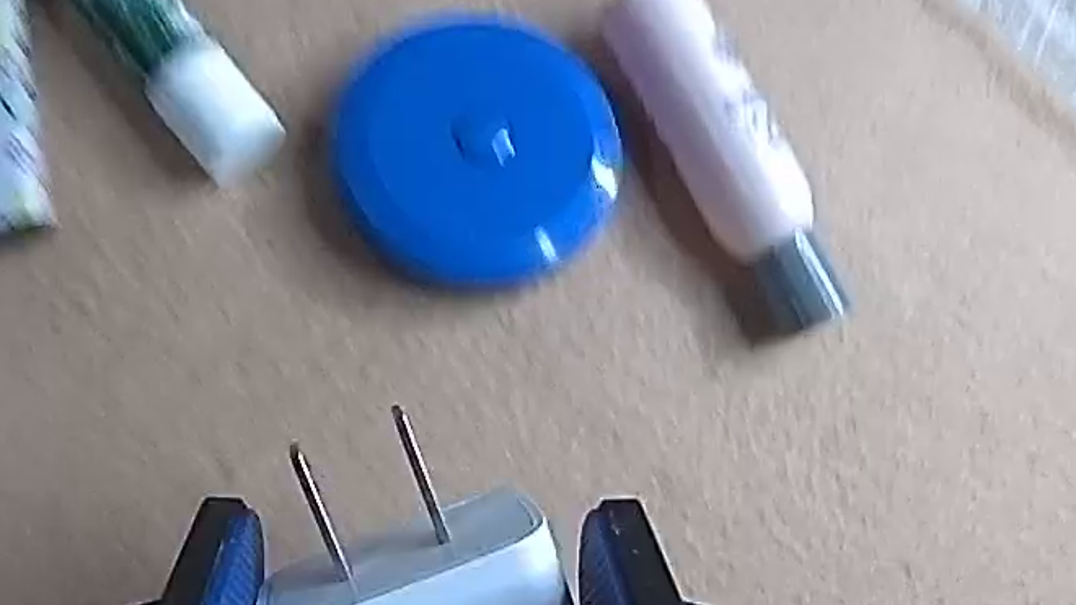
the blue round disc near 471,139 depth value: 17.2 cm
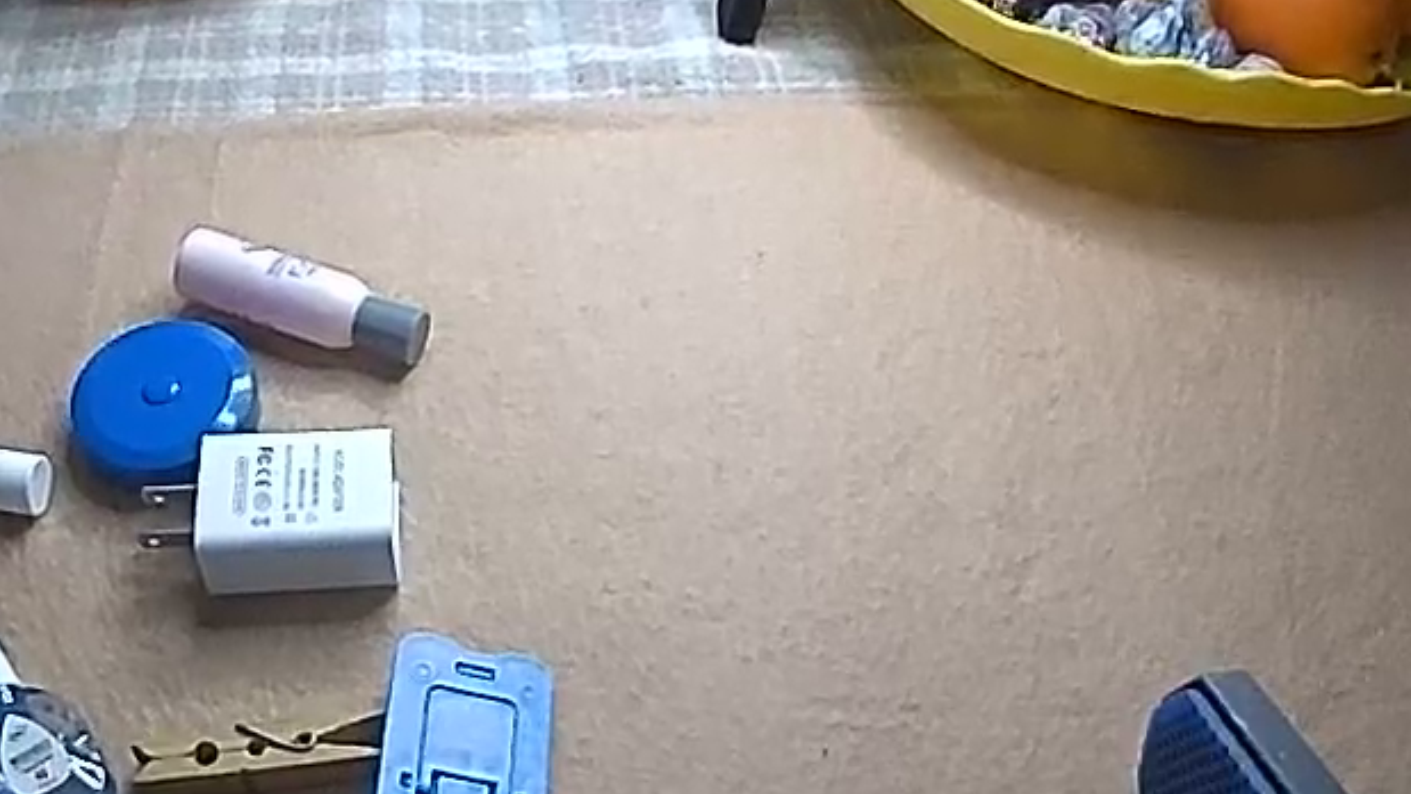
the white charger near 288,512 depth value: 32.1 cm
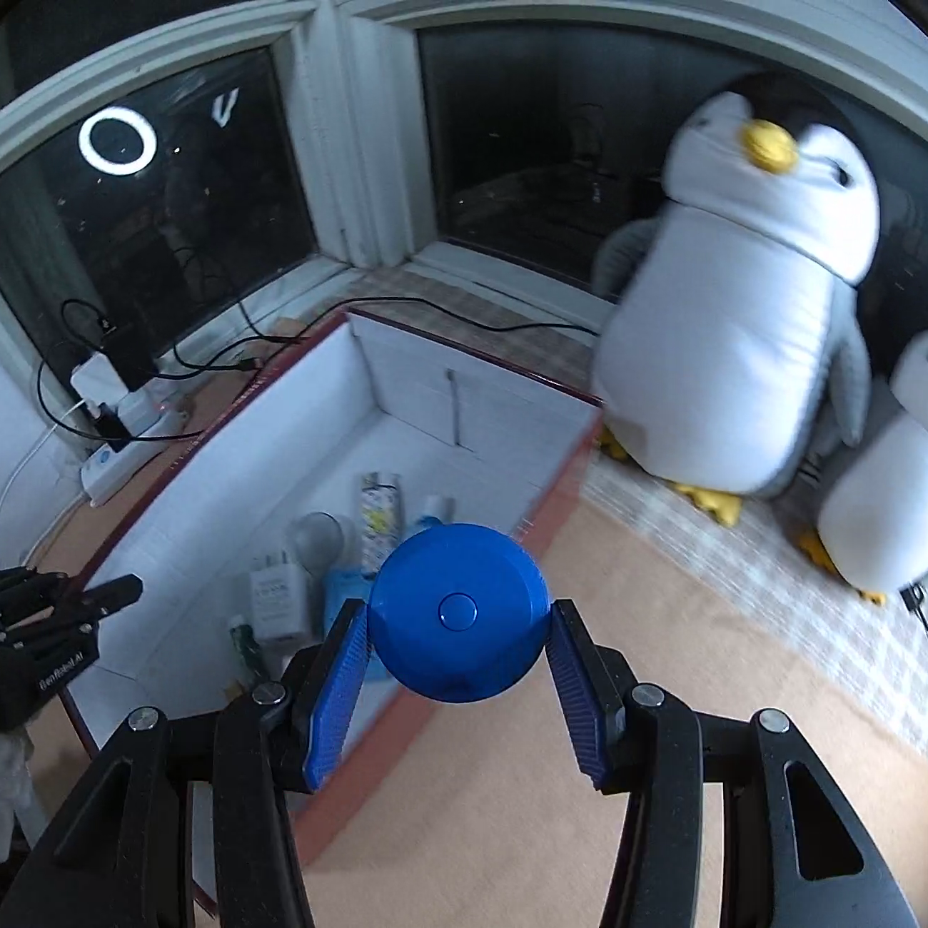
the blue round cap near 456,604 depth value: 11.2 cm
